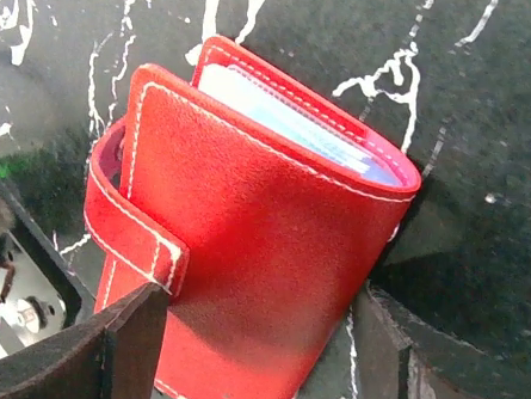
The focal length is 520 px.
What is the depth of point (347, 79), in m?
0.135
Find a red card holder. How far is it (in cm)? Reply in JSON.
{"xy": [239, 221], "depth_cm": 12.9}
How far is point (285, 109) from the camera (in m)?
0.135
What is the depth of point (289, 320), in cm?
14.2
